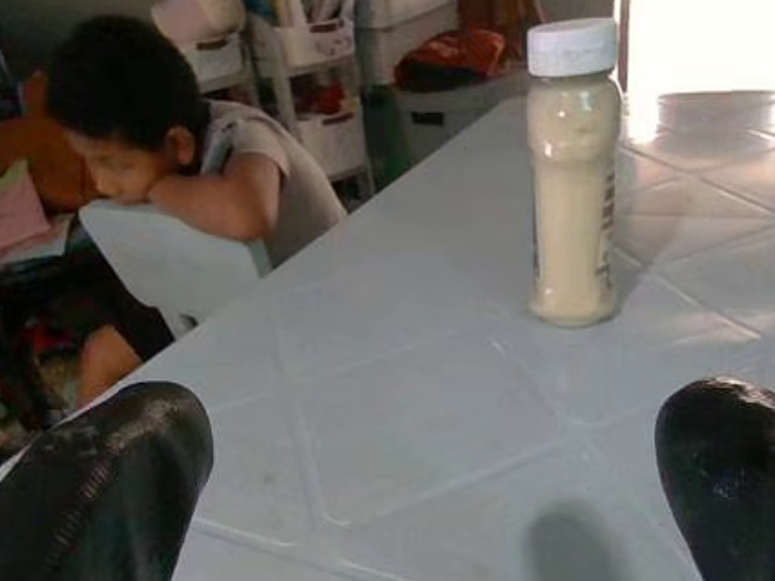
How broad is the cream bottle? Measure in centimeters. Answer: 3.5 cm.
What's your best estimate of how long the cream bottle is? Measure in centimeters. Answer: 13.5 cm.
